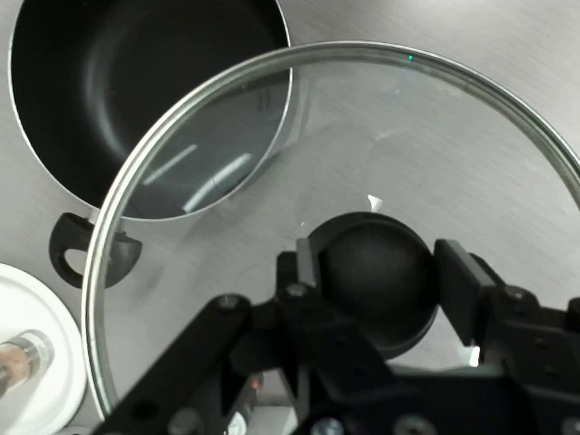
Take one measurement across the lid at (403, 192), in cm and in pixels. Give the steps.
Physical size ≈ 23.3 cm
Edges: (89, 252), (577, 159)
Size in pixels = √((577 − 89)² + (252 − 159)²) = 497 px
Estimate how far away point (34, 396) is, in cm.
54.3
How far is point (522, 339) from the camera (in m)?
0.099
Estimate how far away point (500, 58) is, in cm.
42.0
